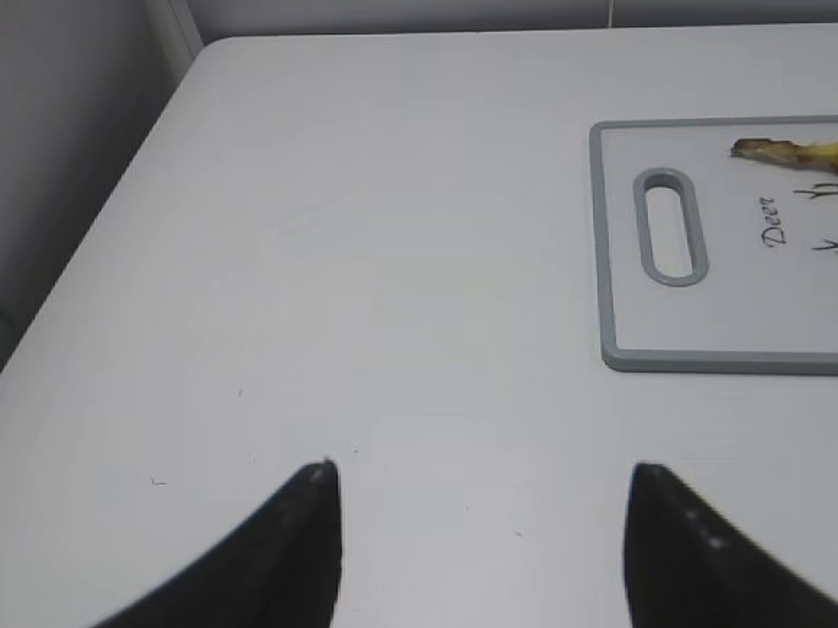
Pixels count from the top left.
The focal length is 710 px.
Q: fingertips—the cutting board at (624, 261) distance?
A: 36.6 cm.
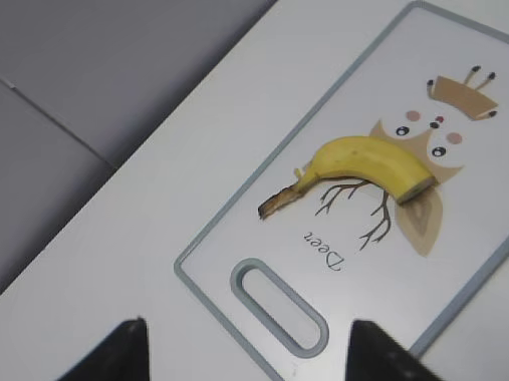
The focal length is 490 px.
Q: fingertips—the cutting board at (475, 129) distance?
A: 39.2 cm.
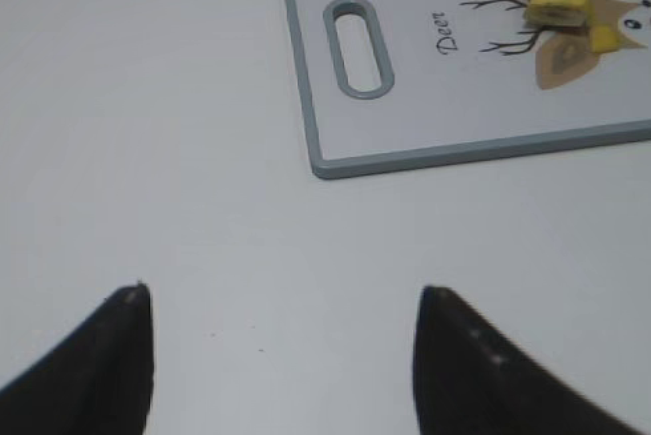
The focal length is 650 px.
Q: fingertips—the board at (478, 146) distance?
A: 33.0 cm.
